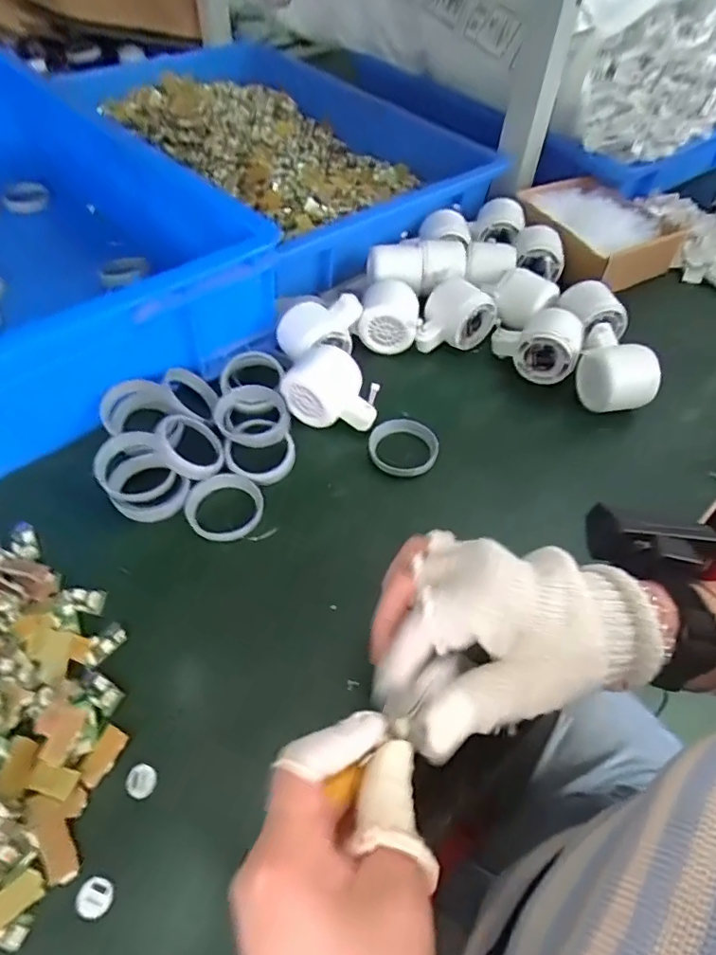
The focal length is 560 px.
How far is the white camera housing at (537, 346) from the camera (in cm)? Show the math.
Endpoints: (491, 346), (582, 346)
Real size: about 8.8 cm
Size in pixels = 582 - 491 = 91 px
Distance = focal length * real size / size in pixels = 560 * 8.8 / 91 = 54.2 cm
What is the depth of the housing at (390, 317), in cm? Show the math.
Endpoints: (387, 279), (387, 355)
Real size: about 7.6 cm
Size in pixels = 355 - 279 = 76 px
Distance = focal length * real size / size in pixels = 560 * 7.6 / 76 = 56.0 cm
